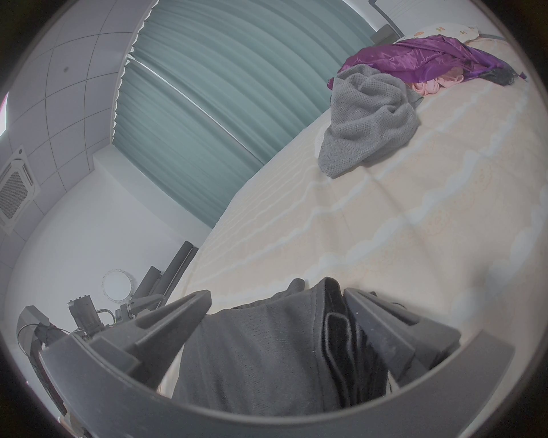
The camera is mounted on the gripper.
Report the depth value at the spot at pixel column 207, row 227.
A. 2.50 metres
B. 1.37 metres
A. 2.50 metres
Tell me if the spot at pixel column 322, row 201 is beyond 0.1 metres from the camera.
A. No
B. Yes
B. Yes
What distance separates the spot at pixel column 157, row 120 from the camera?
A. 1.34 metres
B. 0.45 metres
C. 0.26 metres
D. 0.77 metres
A. 1.34 metres
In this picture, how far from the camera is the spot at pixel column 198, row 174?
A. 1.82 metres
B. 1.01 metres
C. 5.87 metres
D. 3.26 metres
A. 1.82 metres
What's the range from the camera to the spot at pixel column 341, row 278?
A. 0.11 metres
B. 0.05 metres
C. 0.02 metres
A. 0.11 metres
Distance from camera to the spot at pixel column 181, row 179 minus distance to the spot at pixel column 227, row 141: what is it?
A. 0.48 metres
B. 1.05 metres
A. 0.48 metres
